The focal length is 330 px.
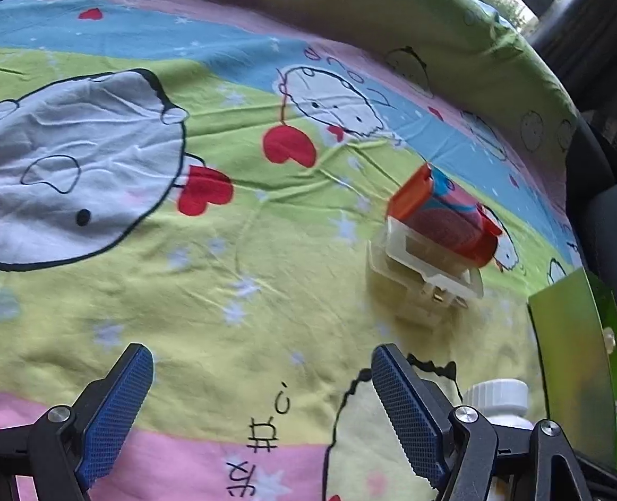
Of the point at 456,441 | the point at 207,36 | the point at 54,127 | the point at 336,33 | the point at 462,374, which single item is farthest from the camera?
the point at 336,33

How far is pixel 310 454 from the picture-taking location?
0.124 meters

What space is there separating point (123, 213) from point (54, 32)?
22.4 cm

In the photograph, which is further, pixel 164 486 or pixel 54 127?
pixel 54 127

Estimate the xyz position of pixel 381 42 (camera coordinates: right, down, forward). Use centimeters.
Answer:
(12.1, -31.3, 41.7)

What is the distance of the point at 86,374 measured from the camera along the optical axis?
10.3cm

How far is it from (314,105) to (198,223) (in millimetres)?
158

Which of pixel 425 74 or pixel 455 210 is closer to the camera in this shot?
pixel 455 210

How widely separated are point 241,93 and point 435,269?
0.188 meters

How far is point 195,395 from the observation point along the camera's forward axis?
121 millimetres

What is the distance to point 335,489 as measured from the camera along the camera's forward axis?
12.0 centimetres

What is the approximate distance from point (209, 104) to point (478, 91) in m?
0.496

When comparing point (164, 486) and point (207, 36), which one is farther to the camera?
point (207, 36)

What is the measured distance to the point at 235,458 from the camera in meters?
0.113

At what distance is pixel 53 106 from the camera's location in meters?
0.139

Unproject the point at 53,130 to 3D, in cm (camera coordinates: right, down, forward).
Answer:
(-14.6, -7.3, 14.0)

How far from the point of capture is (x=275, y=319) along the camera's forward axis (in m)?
0.156

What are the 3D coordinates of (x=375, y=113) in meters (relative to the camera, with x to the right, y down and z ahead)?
(0.069, -0.135, 0.301)

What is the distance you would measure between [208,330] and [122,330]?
39 millimetres

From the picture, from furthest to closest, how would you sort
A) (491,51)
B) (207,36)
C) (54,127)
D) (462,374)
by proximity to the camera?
(491,51)
(207,36)
(462,374)
(54,127)

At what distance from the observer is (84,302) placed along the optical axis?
0.378 ft

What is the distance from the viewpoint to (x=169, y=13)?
0.840 feet
